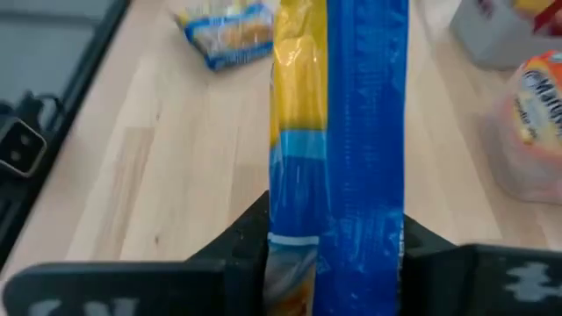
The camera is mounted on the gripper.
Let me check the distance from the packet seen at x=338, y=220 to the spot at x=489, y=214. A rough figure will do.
12 in
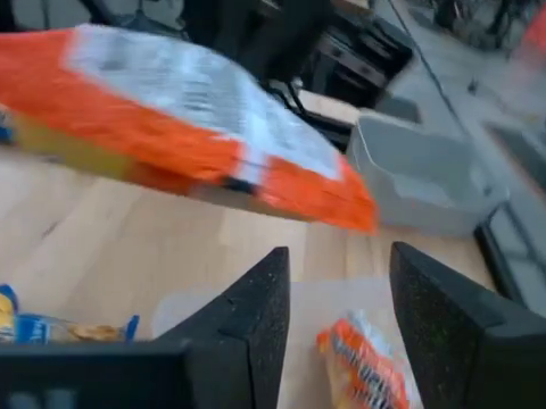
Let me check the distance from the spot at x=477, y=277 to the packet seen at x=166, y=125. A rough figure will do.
17 in
